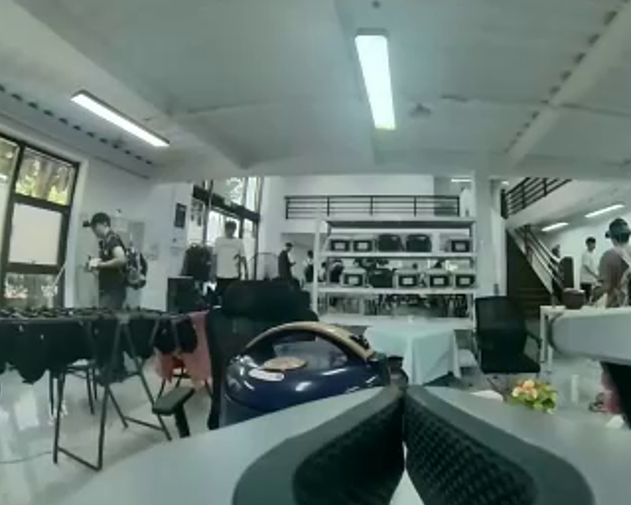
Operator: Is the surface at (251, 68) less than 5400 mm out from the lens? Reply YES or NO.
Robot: YES.
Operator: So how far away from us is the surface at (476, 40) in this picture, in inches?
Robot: 65.1 in.
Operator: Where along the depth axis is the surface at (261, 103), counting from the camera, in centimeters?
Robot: 291.2 cm.
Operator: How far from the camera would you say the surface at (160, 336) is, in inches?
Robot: 79.2 in.
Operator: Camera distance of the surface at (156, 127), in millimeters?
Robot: 3408 mm.
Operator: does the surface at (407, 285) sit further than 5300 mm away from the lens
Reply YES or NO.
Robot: NO.
